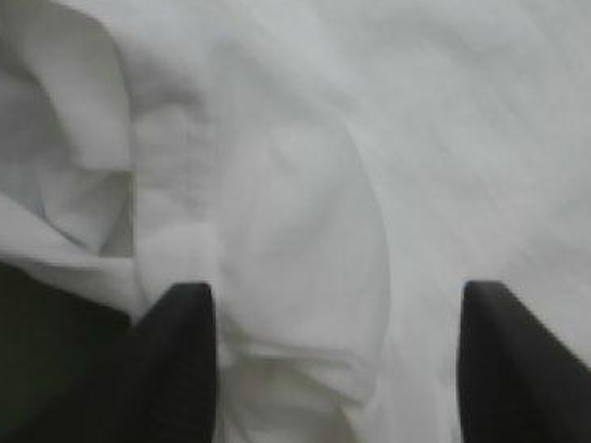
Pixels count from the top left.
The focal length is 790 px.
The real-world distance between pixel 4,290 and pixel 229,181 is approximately 8.7 cm.
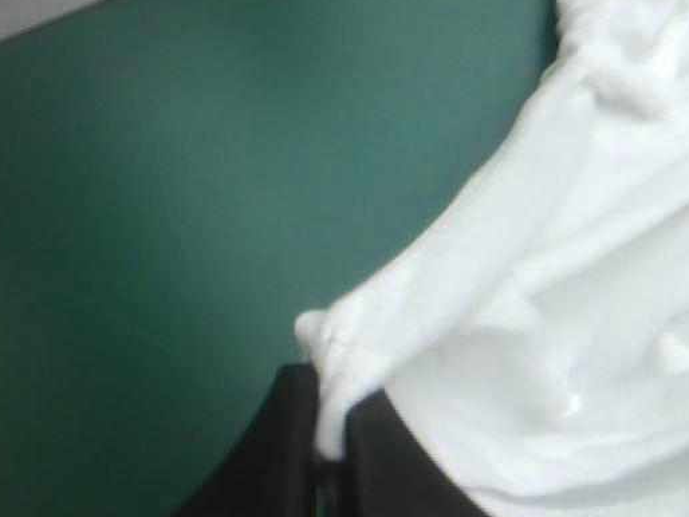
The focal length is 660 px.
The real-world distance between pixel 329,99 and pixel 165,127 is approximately 12.1 cm.
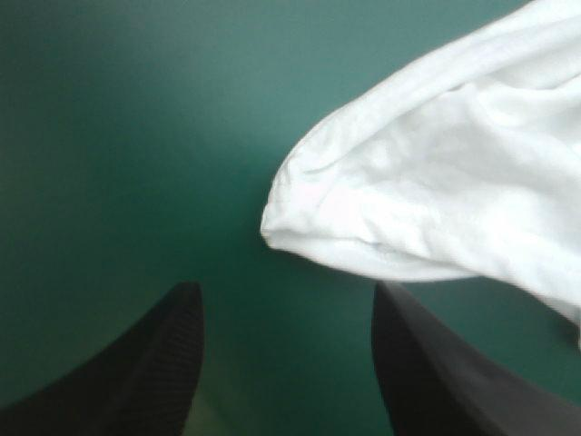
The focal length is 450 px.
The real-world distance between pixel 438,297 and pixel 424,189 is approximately 4.8 cm.
